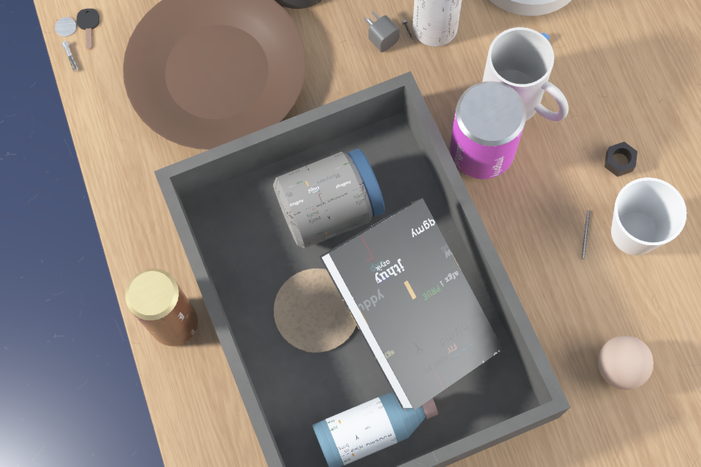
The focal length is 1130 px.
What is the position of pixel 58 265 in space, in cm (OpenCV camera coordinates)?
(-54.7, 5.9, 212.0)

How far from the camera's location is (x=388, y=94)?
124.3cm

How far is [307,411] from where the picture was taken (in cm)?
120.6

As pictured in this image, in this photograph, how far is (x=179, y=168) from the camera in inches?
47.83

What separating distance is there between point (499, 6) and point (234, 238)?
418 mm

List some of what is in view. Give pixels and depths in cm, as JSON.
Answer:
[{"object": "cup", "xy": [647, 216], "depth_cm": 126.1}, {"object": "can", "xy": [161, 306], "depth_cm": 110.9}]

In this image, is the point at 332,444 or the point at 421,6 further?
the point at 421,6

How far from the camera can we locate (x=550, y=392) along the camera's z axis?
3.723 ft

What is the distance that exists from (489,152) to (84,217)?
1.15 metres

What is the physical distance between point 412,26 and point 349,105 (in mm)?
163

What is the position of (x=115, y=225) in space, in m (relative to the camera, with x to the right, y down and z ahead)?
(-0.265, -0.009, 1.276)

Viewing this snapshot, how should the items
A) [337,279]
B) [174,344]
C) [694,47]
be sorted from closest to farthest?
[337,279] → [174,344] → [694,47]

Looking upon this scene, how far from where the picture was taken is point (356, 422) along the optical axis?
1.15 m

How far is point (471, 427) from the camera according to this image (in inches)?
47.15

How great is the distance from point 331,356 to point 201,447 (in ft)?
0.55

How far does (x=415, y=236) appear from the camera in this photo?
1162 millimetres

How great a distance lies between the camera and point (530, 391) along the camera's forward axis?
1.21m

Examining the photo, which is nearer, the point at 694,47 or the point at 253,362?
the point at 253,362
